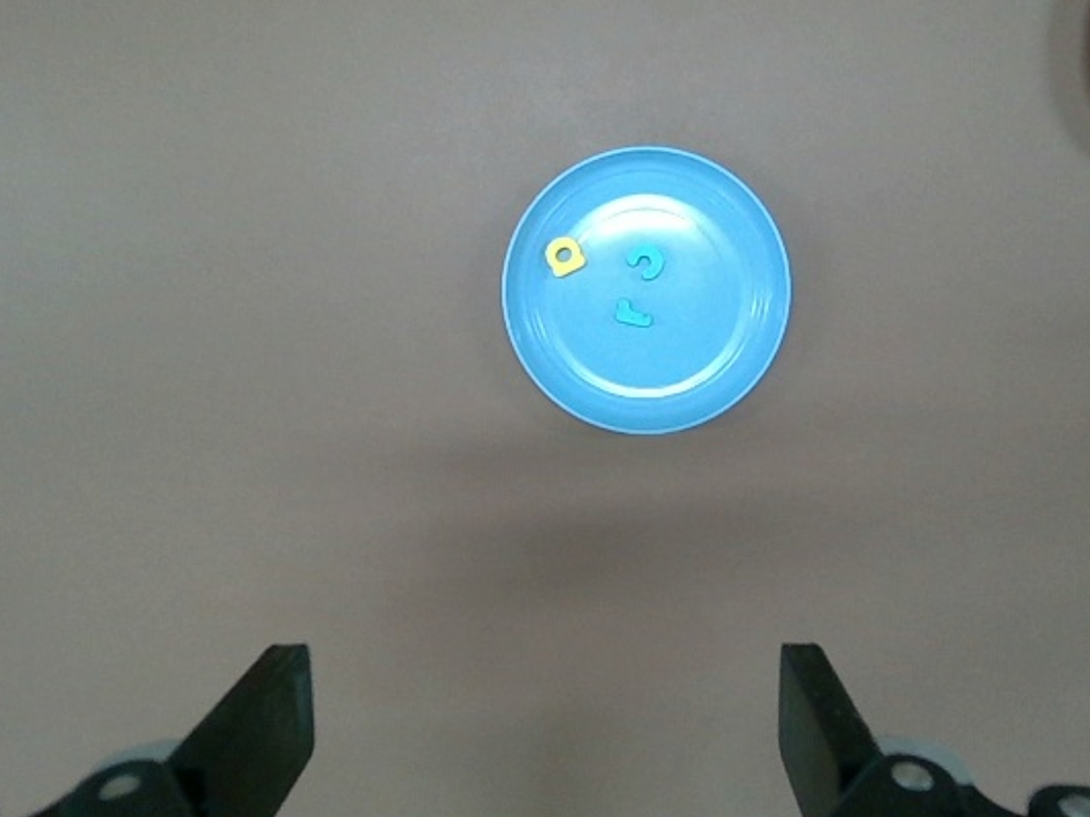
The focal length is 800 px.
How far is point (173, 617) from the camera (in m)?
0.61
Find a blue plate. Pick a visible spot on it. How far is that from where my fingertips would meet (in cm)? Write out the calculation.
Where the fingertips would meet: pixel (548, 661), depth ≈ 16.4 cm
Blue plate: pixel (705, 342), depth ≈ 56.5 cm
Forward = object depth − fingertip depth = 56.5 − 16.4 = 40.1 cm
Right of the fingertips ≈ 8.6 cm
Down from the fingertips ≈ -7.5 cm
Distance = √(forward² + right² + down²) = √(40.1² + 8.6² + (-7.5)²) = 41.7 cm
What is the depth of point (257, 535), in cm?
59.7
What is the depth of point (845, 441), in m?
0.58
